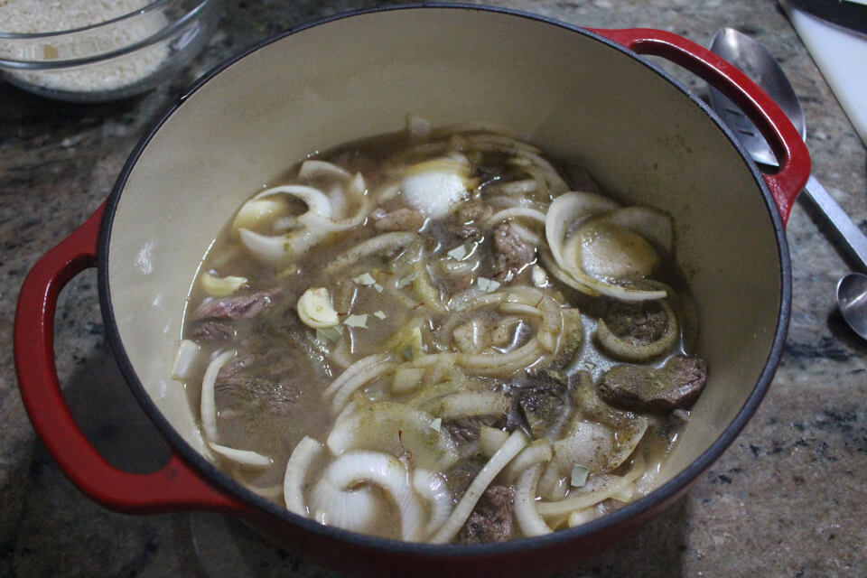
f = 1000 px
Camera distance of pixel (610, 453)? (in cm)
approx. 38.5 cm
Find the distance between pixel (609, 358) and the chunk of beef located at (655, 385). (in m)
approx. 0.027 m
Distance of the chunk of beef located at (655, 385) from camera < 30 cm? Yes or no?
no
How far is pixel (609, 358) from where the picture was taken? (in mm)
approx. 414 mm
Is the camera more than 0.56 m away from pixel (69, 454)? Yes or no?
no
